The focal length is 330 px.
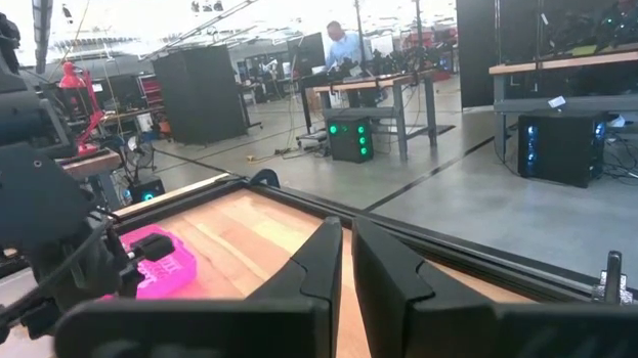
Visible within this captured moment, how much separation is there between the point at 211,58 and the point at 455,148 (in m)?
3.70

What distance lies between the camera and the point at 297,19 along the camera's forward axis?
493.1cm

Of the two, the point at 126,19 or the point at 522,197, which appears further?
the point at 126,19

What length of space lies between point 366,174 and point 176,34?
379.3 centimetres

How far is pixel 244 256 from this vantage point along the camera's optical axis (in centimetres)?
49.0

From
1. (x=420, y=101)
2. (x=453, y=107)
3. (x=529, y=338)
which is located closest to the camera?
(x=529, y=338)

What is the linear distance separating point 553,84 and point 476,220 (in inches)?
55.63

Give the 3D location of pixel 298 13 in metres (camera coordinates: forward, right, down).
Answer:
(4.897, -0.310, -2.495)

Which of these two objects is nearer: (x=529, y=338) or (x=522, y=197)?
(x=529, y=338)

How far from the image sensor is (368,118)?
138.17 inches

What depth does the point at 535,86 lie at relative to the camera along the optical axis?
8.921ft

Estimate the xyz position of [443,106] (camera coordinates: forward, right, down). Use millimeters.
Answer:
(4926, 1879, -1088)

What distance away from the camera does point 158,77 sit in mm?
5046

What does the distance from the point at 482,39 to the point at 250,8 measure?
3.33 meters

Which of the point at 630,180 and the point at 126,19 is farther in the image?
the point at 126,19

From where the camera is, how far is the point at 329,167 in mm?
3662

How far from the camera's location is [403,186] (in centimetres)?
283.6

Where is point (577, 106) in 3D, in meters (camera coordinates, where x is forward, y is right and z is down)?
(2.428, 1.927, -0.539)

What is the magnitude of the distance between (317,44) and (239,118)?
186.9cm

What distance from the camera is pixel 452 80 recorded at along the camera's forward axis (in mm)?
4904

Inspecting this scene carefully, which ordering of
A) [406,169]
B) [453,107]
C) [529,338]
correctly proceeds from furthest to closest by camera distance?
[453,107] → [406,169] → [529,338]

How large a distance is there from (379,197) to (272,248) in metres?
2.24

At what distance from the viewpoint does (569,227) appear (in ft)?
6.29
